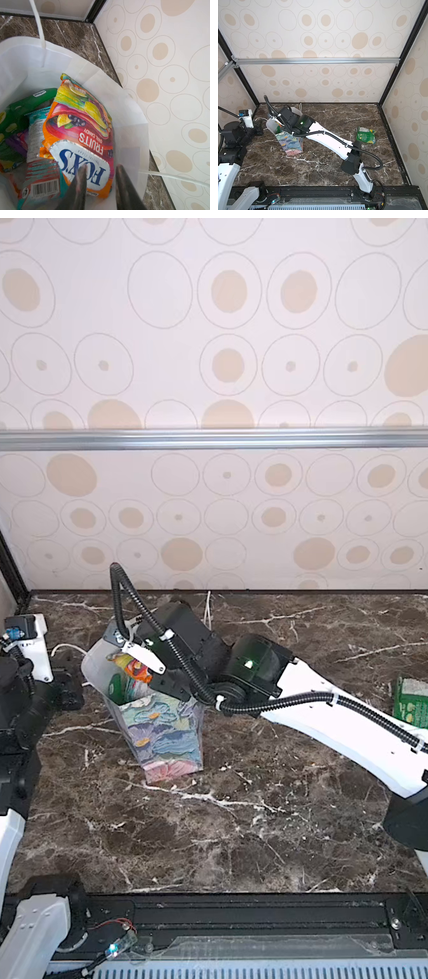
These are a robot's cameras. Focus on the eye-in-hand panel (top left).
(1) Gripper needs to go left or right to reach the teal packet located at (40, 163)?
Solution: Left, I think.
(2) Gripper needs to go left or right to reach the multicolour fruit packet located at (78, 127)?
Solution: Left, I think.
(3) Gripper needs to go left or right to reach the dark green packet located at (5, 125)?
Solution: Left, I think.
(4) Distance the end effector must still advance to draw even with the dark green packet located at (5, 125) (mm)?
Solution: 87 mm along the approach axis.
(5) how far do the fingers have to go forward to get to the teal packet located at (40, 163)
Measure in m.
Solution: That'd be 0.052 m.
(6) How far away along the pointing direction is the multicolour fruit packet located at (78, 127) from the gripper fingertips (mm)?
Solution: Looks like 58 mm.
